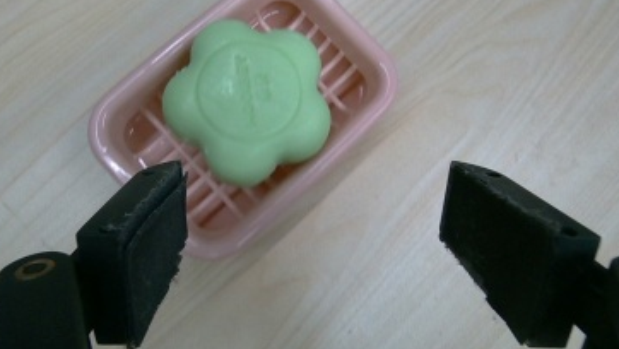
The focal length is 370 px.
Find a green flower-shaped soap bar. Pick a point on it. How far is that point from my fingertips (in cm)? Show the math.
Where the fingertips would meet: at (313, 185), depth ≈ 11.4 cm
Green flower-shaped soap bar: at (245, 106), depth ≈ 13.5 cm
Ahead = object depth - fingertip depth = 13.5 - 11.4 = 2.1 cm
Right of the fingertips ≈ -2.3 cm
Down from the fingertips ≈ -2.7 cm
Distance = √(ahead² + right² + down²) = √(2.1² + (-2.3)² + (-2.7)²) = 4.1 cm
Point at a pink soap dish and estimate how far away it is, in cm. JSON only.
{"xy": [281, 0], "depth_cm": 17.6}
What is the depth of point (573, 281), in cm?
6.6
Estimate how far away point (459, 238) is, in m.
0.090
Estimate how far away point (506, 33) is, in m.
0.204
